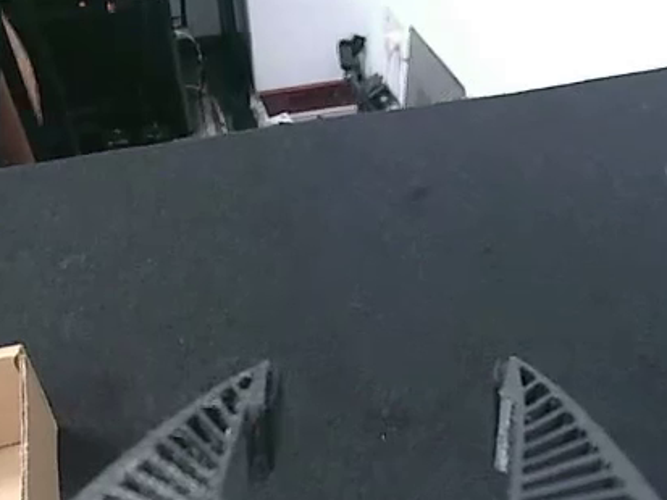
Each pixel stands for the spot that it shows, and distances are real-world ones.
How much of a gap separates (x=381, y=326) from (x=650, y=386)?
0.11 meters

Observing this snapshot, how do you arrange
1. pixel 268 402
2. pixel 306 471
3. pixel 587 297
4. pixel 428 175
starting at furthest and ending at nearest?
pixel 428 175 > pixel 587 297 > pixel 306 471 > pixel 268 402

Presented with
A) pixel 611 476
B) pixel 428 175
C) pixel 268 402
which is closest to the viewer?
pixel 611 476

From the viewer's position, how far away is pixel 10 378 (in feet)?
0.91

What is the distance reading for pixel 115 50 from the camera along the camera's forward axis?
1.46 m

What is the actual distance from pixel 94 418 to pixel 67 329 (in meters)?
0.06

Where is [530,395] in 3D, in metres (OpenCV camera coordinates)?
(0.032, 0.024, 0.118)

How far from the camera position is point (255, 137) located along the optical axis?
0.44 meters

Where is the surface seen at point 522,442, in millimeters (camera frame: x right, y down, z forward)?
(27, 28, 106)

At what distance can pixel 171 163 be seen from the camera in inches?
16.88

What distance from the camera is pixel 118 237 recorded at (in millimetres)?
386

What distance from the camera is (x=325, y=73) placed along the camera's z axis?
1763mm

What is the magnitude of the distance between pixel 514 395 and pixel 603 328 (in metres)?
0.22

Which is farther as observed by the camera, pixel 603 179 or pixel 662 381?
pixel 603 179

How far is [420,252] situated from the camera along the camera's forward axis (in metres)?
0.36

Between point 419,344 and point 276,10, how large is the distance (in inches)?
56.92

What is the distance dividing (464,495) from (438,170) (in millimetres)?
195

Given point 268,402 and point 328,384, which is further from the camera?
point 328,384

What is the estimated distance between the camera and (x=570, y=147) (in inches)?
16.40

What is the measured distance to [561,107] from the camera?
0.45 metres

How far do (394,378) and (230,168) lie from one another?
0.573 feet

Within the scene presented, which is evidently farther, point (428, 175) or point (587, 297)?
point (428, 175)

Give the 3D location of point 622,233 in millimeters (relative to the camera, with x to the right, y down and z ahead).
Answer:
(144, -8, 364)
